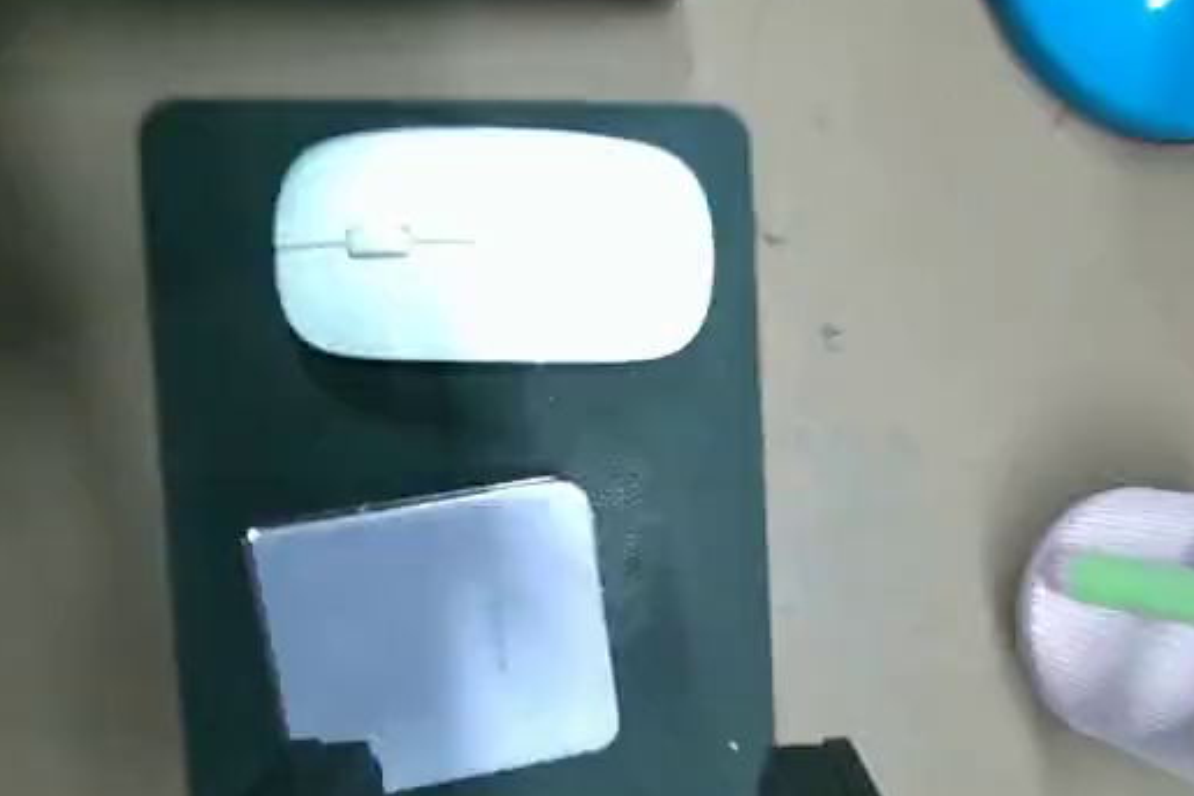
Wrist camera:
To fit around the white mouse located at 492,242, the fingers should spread 6 centimeters.
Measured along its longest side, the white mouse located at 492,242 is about 11 centimeters.
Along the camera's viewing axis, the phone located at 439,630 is 24 centimeters out.
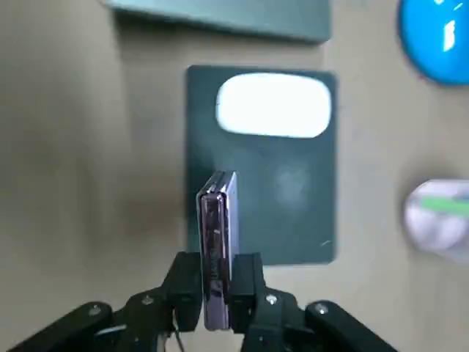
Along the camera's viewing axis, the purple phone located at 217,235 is 12 centimeters out.
